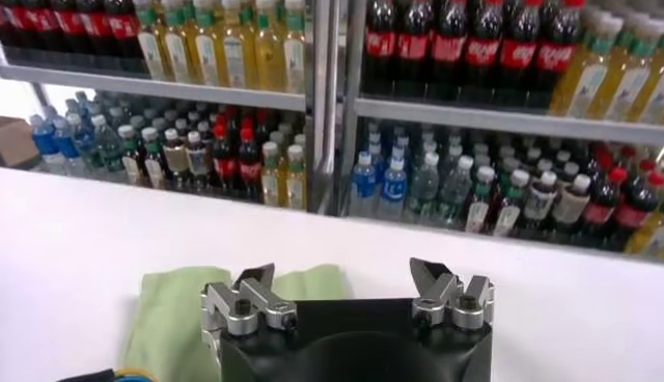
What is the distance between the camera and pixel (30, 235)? 29.5 cm
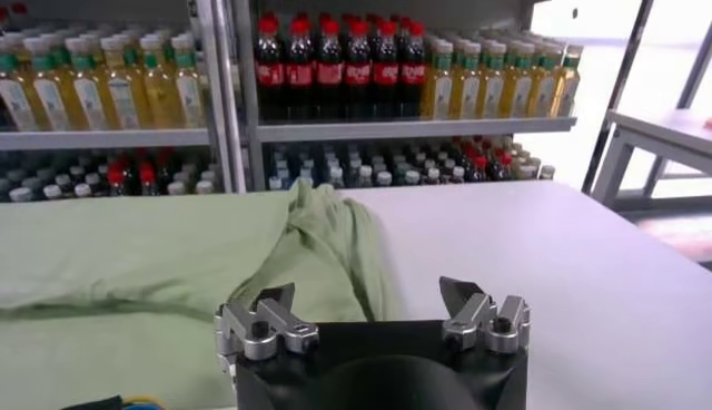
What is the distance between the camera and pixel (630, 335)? 25.9 cm
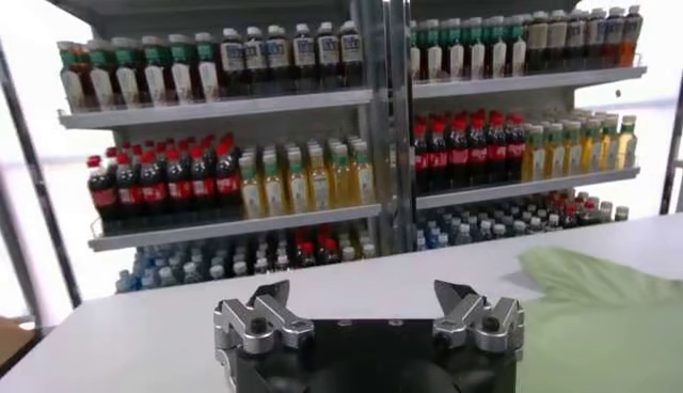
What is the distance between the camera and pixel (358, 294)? 51.7 cm
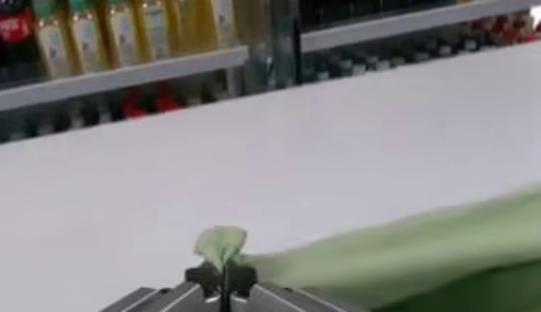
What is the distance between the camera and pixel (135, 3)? 100.8 cm
